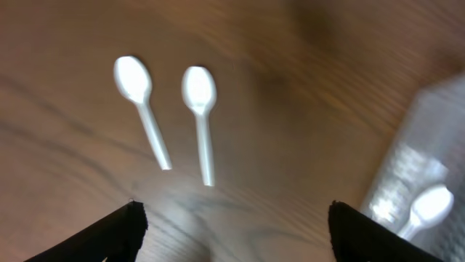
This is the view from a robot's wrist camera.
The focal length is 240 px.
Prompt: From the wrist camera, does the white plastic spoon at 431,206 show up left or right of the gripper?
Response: right

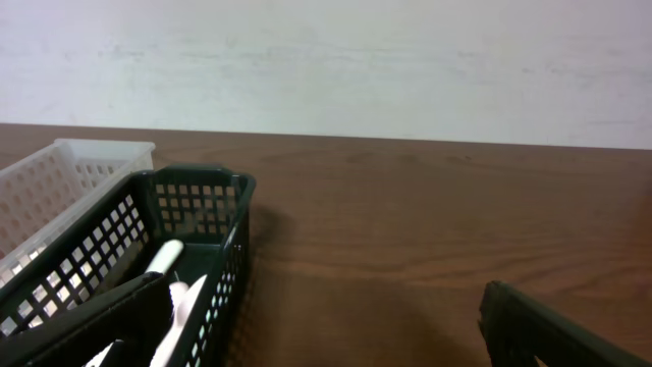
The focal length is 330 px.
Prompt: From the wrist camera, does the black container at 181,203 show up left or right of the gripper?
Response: left

